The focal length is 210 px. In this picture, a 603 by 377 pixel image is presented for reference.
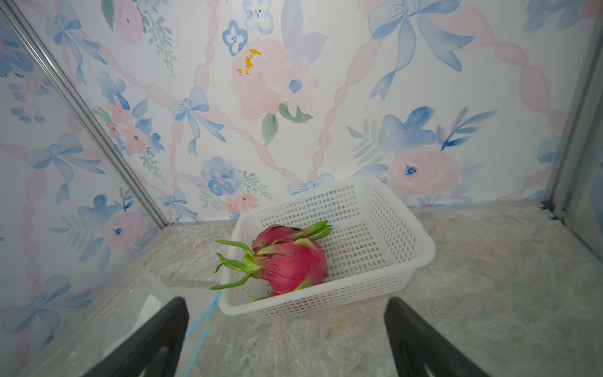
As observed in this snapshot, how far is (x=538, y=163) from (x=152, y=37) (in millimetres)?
898

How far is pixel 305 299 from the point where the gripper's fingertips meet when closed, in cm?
28.5

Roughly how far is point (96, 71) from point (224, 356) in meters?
0.81

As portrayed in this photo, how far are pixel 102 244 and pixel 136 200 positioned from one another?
179mm

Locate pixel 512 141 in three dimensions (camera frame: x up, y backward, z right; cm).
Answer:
(8.5, -41.2, 43.9)

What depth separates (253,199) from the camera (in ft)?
2.30

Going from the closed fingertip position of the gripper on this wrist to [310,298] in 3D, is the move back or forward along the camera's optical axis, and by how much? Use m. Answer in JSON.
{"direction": "forward", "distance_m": 0.256}

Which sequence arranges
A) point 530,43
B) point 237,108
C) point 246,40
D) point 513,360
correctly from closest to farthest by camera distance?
point 513,360 → point 530,43 → point 246,40 → point 237,108

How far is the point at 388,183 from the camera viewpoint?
534 mm

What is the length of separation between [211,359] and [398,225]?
1.388 feet

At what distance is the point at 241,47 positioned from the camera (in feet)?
1.59

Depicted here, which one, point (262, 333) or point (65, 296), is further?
point (65, 296)

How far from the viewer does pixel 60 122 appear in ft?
2.19

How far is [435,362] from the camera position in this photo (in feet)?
0.22

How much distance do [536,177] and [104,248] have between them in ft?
3.91

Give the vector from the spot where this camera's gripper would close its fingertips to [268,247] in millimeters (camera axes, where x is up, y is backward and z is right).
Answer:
(-53, -304, -37)

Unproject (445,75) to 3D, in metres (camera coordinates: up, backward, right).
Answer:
(0.199, -0.397, 0.296)

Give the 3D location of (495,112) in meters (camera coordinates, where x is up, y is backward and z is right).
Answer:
(0.135, -0.399, 0.392)

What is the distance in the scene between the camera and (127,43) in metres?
0.56

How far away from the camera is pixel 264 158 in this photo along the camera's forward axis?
615 mm

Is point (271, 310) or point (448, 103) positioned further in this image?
point (448, 103)

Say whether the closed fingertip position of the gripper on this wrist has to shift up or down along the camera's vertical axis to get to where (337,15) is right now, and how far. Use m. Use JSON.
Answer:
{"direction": "up", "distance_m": 0.360}

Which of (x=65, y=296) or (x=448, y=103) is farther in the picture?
(x=65, y=296)

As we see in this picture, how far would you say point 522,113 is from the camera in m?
0.39

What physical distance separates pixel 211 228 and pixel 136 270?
0.891ft

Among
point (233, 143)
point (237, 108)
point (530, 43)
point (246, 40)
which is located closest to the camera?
point (530, 43)

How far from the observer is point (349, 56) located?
432 millimetres
